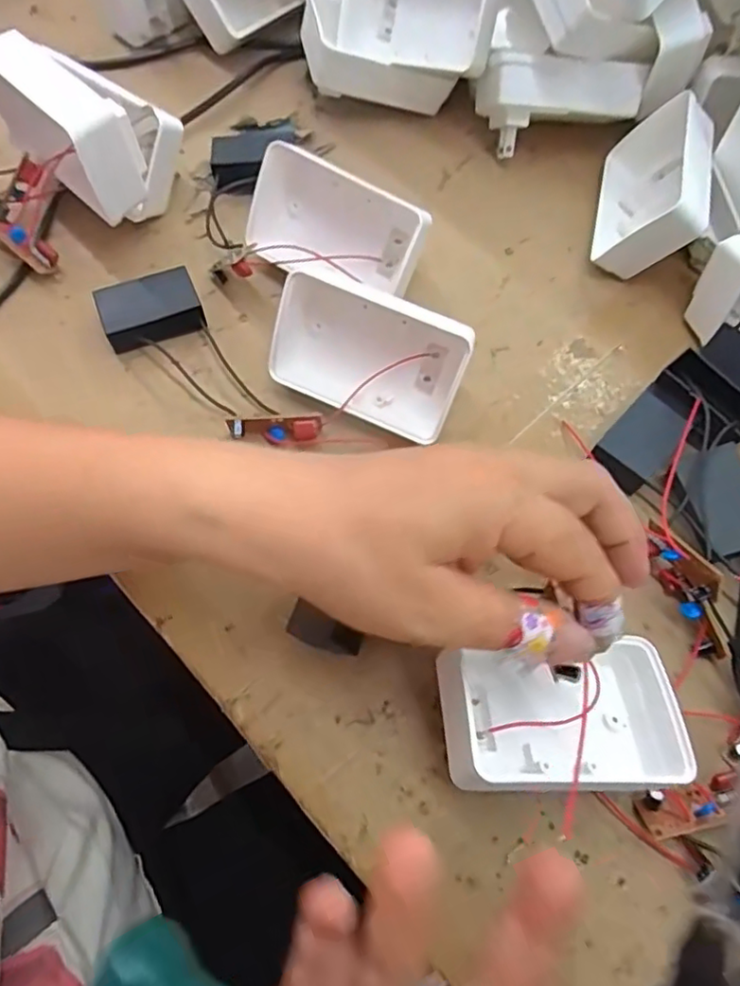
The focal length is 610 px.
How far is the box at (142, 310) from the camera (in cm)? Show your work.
Edges: (101, 325), (198, 296)
Actual span ≈ 5.2 cm
Apparent span = sqrt((198 - 101)^2 + (325 - 296)^2) = 101 px
Depth = focal length * actual span / apparent span = 610 * 5.2 / 101 = 31.4 cm
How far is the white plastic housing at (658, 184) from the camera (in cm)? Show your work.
Edges: (671, 98), (644, 269)
Actual span ≈ 9.5 cm
Apparent span = sqrt((671 - 644)^2 + (269 - 98)^2) = 173 px
Depth = focal length * actual span / apparent span = 610 * 9.5 / 173 = 33.5 cm
